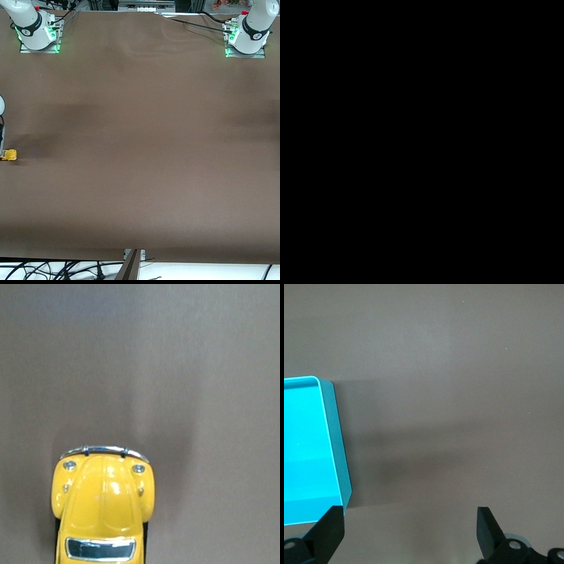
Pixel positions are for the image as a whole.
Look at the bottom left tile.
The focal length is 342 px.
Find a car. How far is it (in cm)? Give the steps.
Position in the image: (100, 549)
Opposite edges: (55, 557), (144, 557)
Apparent span = 144 - 55 = 89 px
True span ~ 3.8 cm
Depth = focal length * true span / apparent span = 342 * 3.8 / 89 = 14.6 cm
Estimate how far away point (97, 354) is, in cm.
15.8
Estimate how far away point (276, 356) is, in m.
0.163
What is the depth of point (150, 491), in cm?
15.4
